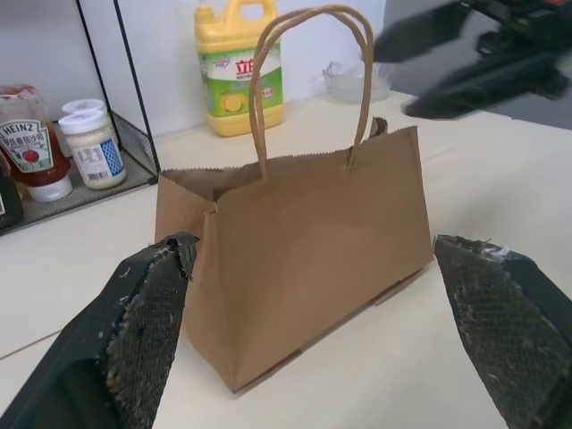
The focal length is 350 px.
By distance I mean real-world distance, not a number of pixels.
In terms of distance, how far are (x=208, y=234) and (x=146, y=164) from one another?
0.403 meters

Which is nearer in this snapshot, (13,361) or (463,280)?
(463,280)

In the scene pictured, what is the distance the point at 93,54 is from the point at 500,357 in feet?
2.212

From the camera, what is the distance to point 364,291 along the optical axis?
28.6 cm

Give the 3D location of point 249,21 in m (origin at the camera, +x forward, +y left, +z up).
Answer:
(0.589, 0.062, 0.331)

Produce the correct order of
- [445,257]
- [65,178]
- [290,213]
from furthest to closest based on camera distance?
[65,178] → [290,213] → [445,257]

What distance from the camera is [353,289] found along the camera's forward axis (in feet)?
0.912

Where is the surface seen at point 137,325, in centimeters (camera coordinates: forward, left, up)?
(6.5, 2.8, -2.0)

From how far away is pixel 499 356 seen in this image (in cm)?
7.3

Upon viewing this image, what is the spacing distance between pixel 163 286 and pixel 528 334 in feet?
0.241

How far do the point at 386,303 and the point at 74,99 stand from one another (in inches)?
23.10

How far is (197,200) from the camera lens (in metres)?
0.191

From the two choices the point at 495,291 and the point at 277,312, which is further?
the point at 277,312

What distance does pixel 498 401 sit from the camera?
7.5 centimetres

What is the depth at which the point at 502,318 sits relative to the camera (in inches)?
2.80

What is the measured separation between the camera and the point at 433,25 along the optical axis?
234 mm

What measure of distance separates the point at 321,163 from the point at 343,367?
0.148 meters

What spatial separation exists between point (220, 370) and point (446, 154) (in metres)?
0.466

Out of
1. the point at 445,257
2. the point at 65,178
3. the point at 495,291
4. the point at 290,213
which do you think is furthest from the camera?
the point at 65,178

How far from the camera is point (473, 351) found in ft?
0.274

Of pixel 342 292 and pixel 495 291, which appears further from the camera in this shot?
pixel 342 292

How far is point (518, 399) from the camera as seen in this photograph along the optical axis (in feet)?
0.223

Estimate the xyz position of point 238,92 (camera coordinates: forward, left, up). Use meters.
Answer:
(0.615, 0.084, 0.218)
